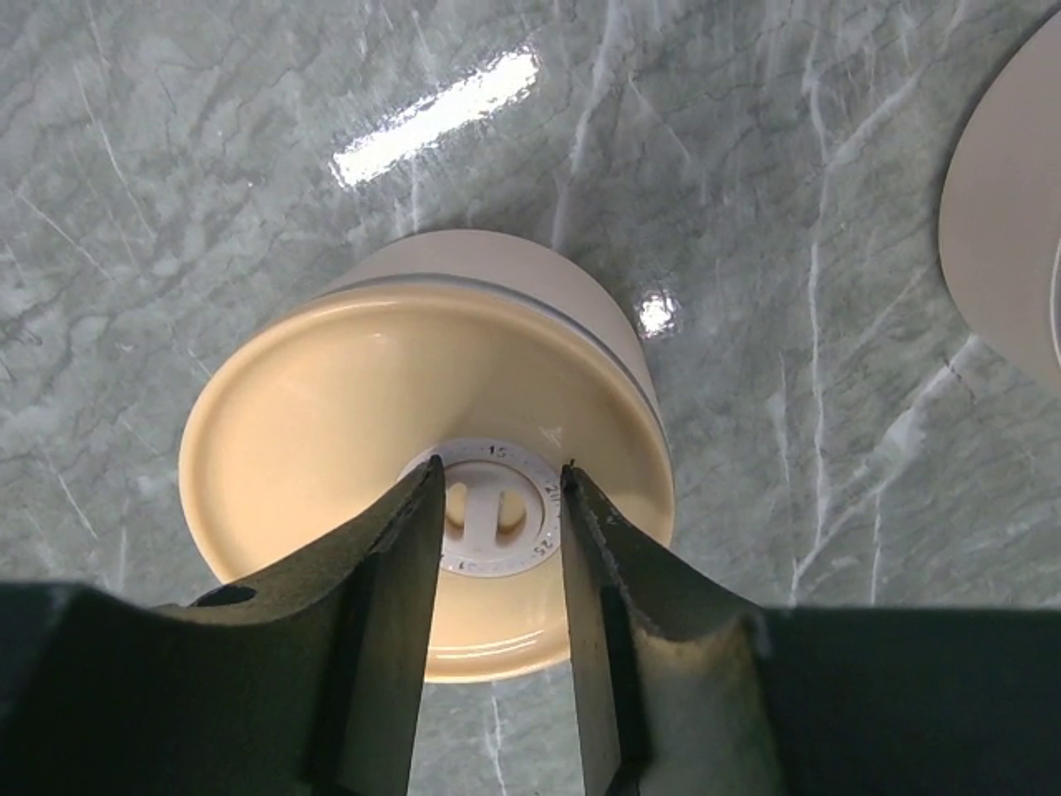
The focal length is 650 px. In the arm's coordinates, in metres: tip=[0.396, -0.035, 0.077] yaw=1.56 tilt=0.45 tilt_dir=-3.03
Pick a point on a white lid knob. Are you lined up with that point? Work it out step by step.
White lid knob: pixel (493, 518)
Going straight down, the gripper lands at: (502, 478)
Error right in the image ≈ -0.003 m
Error up in the image ≈ -0.012 m
Image right, in the arm's axes = (cos(yaw), sin(yaw)) = (cos(1.56), sin(1.56)) = (0.011, 1.000)
Image up, in the arm's axes = (-sin(yaw), cos(yaw)) = (-1.000, 0.011)
Move = error right × image right + error up × image up = -0.003 × (0.011, 1.000) + (-0.012) × (-1.000, 0.011) = (0.012, -0.003) m
New position = tip + move = (0.396, -0.035) + (0.012, -0.003) = (0.408, -0.038) m
Distance to move = √(0.012² + (-0.003)²) = 0.012 m
Lined up (within 0.02 m)? 0.012 < 0.02, so yes
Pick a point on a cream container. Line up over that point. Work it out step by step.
Cream container: pixel (315, 448)
Going straight down, the gripper lands at: (502, 478)
Error right in the image ≈ -0.041 m
Error up in the image ≈ 0.009 m
Image right, in the arm's axes = (cos(yaw), sin(yaw)) = (cos(1.56), sin(1.56)) = (0.011, 1.000)
Image up, in the arm's axes = (-sin(yaw), cos(yaw)) = (-1.000, 0.011)
Move = error right × image right + error up × image up = -0.041 × (0.011, 1.000) + 0.009 × (-1.000, 0.011) = (-0.009, -0.041) m
New position = tip + move = (0.396, -0.035) + (-0.009, -0.041) = (0.387, -0.076) m
Distance to move = √((-0.009)² + (-0.041)²) = 0.042 m
Lined up before the move (within 0.02 m)? 0.042 ≥ 0.02, so no
